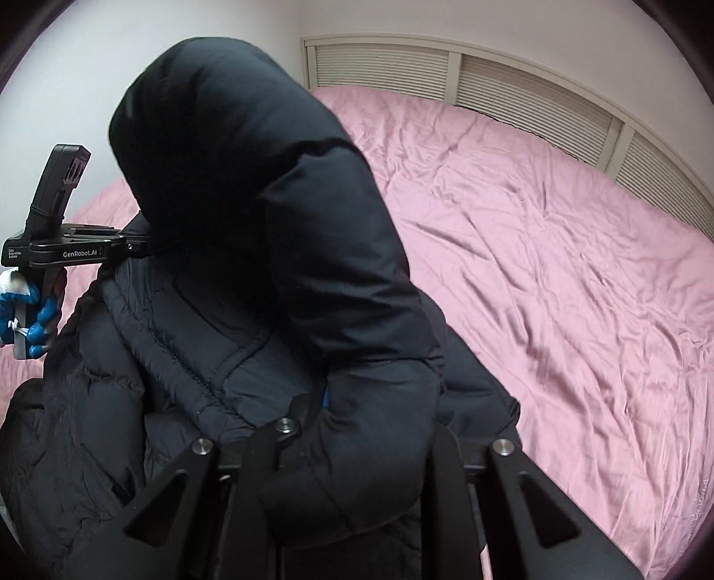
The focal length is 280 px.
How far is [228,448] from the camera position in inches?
2.76

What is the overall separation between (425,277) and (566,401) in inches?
8.88

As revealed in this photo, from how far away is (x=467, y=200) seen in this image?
0.413 meters

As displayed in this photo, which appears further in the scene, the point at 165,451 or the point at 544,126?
the point at 544,126

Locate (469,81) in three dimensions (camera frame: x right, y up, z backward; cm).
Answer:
(46.5, 88.0, -77.3)

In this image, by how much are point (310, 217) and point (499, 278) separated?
299 millimetres

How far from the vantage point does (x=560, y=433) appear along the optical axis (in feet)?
0.651

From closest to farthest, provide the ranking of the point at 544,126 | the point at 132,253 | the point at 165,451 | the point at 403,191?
1. the point at 165,451
2. the point at 132,253
3. the point at 403,191
4. the point at 544,126

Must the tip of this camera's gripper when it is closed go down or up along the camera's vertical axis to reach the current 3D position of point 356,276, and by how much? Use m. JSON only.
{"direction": "up", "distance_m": 0.045}

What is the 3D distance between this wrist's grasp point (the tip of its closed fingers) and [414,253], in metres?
0.249

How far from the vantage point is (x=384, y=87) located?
3.223 feet

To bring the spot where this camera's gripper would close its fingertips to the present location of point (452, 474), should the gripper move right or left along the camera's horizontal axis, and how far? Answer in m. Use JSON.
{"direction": "right", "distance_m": 0.024}

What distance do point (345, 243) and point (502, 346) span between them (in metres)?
0.252

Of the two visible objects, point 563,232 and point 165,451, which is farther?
point 563,232

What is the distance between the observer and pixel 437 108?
0.698 meters

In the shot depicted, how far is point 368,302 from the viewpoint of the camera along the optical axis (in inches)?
3.73

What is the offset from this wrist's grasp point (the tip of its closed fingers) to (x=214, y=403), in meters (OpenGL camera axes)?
(-0.078, -0.020, -0.001)

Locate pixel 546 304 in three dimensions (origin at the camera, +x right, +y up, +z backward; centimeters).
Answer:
(25.0, -0.6, -29.3)

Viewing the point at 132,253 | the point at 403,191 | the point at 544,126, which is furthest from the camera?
the point at 544,126

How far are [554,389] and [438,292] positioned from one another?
0.179 metres

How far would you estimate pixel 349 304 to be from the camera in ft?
0.317

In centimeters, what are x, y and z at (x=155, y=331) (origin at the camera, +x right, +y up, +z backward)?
(-13.9, -2.2, -15.5)

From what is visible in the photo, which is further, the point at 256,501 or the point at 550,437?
the point at 550,437

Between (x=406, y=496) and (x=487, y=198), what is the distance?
0.481 m

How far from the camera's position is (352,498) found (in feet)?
0.189

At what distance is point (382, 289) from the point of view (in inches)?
3.76

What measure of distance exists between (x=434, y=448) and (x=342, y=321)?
0.176 ft
